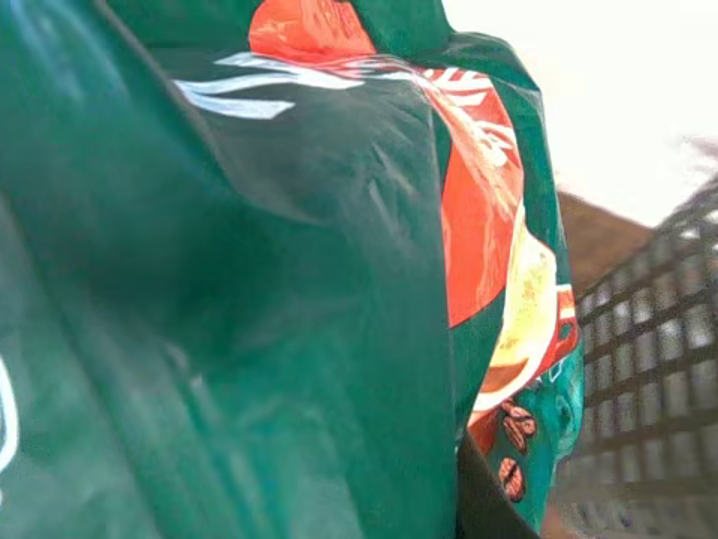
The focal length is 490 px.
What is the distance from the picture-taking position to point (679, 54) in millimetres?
394

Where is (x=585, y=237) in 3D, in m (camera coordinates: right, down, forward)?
(0.256, -0.036, 0.530)

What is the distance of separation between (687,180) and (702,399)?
351 millimetres

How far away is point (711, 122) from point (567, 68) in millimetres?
152

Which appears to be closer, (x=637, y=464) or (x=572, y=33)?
(x=637, y=464)

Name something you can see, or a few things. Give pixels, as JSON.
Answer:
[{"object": "bag", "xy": [214, 270]}]

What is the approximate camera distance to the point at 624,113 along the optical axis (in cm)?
45.5

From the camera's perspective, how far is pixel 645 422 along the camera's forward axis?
0.954 feet

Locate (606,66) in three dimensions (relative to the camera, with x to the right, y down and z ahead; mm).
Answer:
(224, -183, 421)

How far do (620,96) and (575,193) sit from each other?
137 mm

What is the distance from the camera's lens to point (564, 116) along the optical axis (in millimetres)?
477

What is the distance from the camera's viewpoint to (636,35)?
1.279 ft

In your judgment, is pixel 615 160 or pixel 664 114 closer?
pixel 664 114

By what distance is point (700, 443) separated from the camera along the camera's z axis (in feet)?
0.800

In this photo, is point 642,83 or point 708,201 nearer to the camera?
point 708,201

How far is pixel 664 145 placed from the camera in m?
0.474

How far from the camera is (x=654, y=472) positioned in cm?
27.0

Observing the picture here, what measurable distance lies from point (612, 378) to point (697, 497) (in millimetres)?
106
